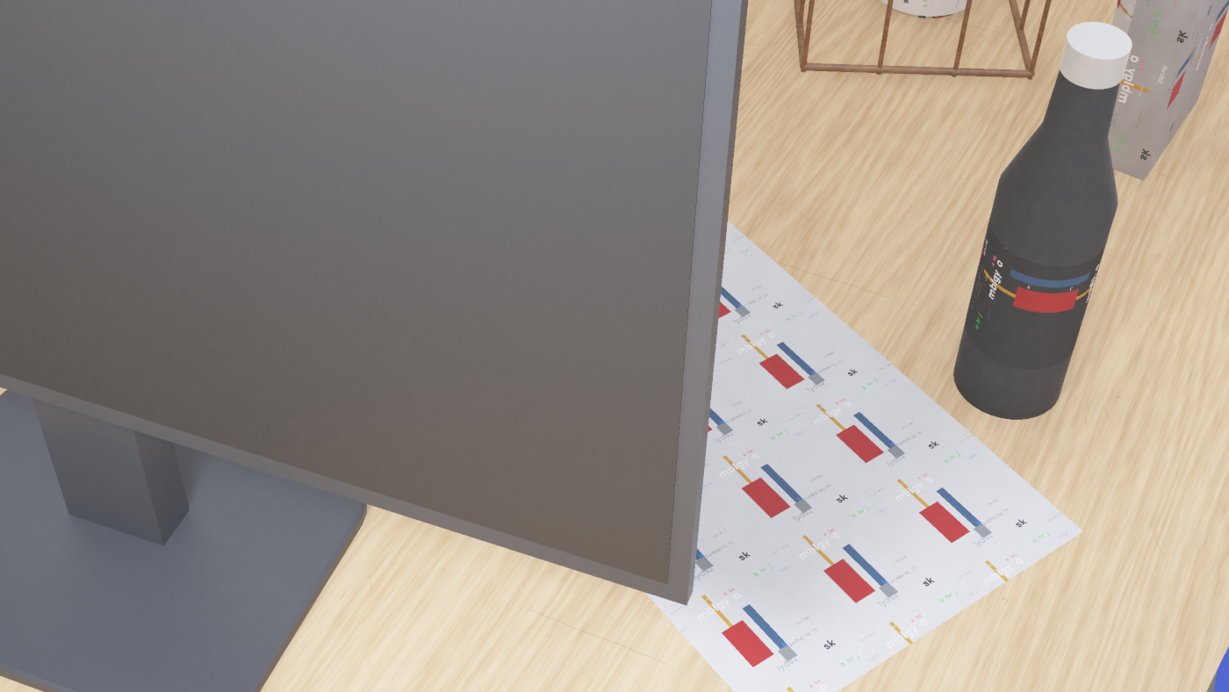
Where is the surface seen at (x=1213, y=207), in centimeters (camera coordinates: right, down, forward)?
(37.6, -8.7, 107.3)

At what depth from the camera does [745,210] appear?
3.480ft

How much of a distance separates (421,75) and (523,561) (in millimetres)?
360

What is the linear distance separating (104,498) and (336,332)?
23.7cm

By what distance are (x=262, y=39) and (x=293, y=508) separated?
351 millimetres

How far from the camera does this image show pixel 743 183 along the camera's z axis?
1.08 m

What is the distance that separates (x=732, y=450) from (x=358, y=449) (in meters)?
0.26

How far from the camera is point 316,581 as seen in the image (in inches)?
33.14

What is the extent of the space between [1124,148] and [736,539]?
1.312 ft

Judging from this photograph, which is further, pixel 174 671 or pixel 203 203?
pixel 174 671

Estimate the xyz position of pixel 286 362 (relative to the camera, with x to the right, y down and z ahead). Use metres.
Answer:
(-0.134, 0.007, 0.698)

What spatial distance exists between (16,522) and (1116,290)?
632 mm

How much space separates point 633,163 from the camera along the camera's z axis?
0.56 metres

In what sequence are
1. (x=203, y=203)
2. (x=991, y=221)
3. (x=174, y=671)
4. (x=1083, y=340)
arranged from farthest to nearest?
(x=1083, y=340) → (x=991, y=221) → (x=174, y=671) → (x=203, y=203)

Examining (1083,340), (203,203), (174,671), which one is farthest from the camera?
(1083,340)

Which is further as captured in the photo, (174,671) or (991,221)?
(991,221)

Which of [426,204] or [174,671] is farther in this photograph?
[174,671]

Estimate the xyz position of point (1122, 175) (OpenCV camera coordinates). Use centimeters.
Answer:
(32.5, -10.9, 109.3)

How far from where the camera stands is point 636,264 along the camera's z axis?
1.932 ft

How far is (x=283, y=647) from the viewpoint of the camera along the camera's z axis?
2.689 ft

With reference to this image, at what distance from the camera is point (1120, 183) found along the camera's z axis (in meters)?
1.09

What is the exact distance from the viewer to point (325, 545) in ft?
2.81

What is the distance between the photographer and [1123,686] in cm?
82.2
